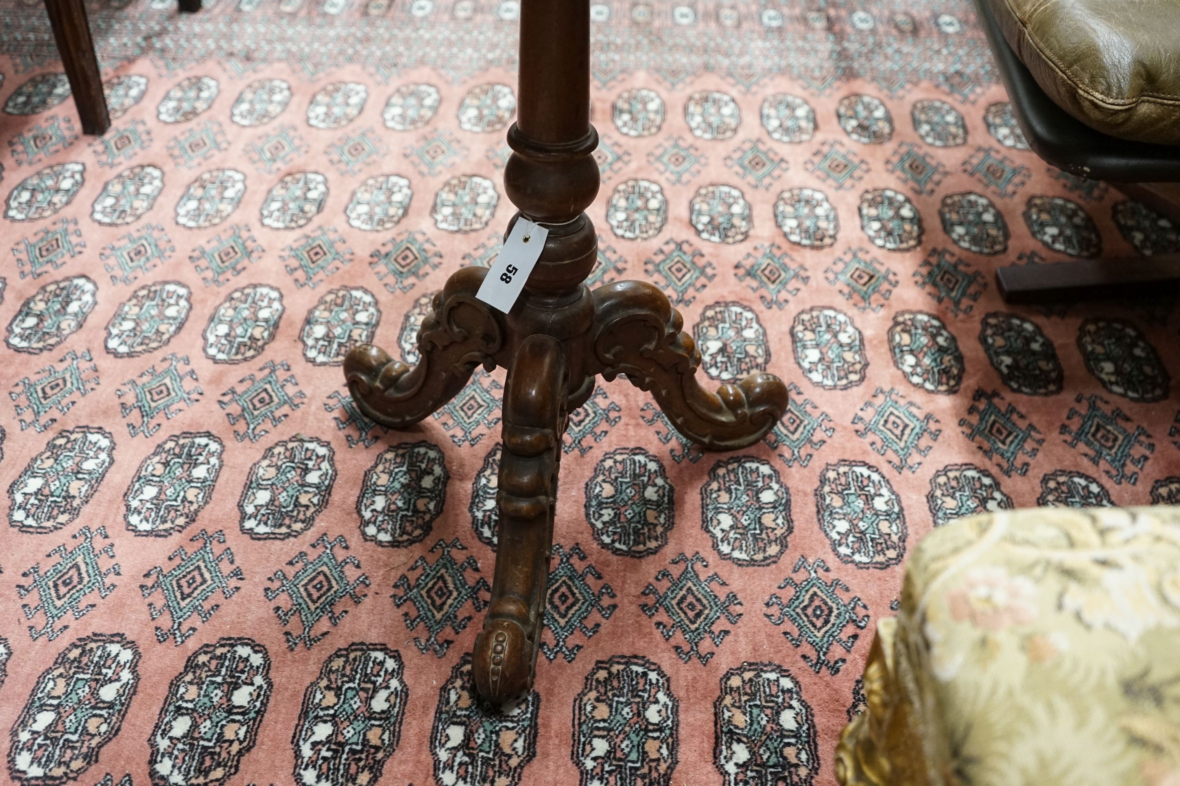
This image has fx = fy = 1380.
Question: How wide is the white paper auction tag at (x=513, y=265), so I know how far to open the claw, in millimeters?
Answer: My estimate is 25 mm.

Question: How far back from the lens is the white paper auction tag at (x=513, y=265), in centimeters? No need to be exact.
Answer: 93 cm.

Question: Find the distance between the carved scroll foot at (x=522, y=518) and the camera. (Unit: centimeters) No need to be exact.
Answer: Estimated at 94 cm.

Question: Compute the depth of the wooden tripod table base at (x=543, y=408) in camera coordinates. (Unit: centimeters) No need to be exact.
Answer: Somewhere near 93 cm.

